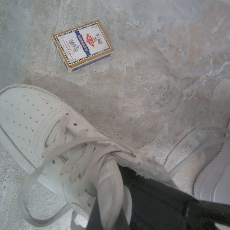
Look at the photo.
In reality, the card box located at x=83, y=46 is 8.5 cm wide.
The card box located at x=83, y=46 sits 21.5 cm from the camera.
